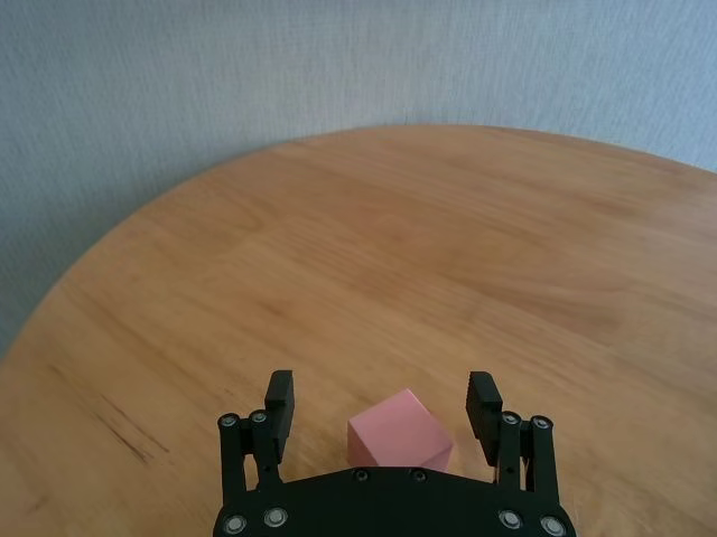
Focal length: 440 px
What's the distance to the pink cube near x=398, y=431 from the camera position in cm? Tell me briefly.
The pink cube near x=398, y=431 sits 16.8 cm from the camera.

